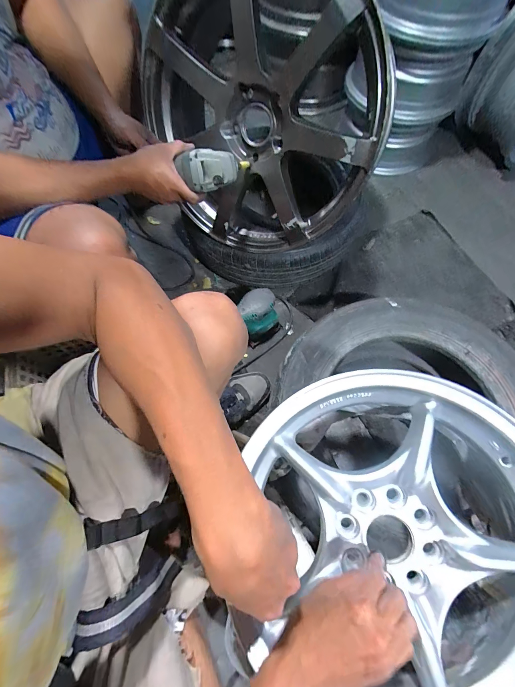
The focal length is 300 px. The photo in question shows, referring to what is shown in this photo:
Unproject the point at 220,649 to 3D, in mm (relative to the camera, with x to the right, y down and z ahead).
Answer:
(-70, 584, 564)

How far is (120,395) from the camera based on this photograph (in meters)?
0.342

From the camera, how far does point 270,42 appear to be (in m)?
0.681

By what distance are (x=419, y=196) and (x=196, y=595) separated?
1293 millimetres

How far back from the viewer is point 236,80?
57.2cm

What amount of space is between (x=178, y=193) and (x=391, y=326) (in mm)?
512

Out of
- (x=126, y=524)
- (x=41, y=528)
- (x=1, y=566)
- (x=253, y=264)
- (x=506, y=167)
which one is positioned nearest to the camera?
(x=1, y=566)

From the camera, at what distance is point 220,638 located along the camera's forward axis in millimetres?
576

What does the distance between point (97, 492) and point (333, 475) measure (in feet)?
0.936

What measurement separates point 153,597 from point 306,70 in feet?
2.757

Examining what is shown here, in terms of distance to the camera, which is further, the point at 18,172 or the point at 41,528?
the point at 18,172

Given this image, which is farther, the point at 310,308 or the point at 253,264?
the point at 310,308

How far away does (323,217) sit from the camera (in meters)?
0.646

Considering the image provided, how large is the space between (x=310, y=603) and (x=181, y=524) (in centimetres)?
39.9

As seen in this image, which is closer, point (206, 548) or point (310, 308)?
point (206, 548)

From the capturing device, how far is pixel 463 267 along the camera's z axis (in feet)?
2.968

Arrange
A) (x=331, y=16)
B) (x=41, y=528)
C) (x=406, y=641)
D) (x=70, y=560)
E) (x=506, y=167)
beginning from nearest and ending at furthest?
1. (x=41, y=528)
2. (x=70, y=560)
3. (x=406, y=641)
4. (x=331, y=16)
5. (x=506, y=167)

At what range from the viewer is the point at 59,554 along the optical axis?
241mm

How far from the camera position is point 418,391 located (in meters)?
0.378

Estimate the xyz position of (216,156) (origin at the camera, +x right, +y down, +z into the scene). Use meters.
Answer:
(-0.071, -0.324, 0.517)

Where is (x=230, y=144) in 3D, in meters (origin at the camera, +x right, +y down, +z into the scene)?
(-0.058, -0.437, 0.654)

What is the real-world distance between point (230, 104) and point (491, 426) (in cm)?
78.9

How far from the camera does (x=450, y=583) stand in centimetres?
34.1
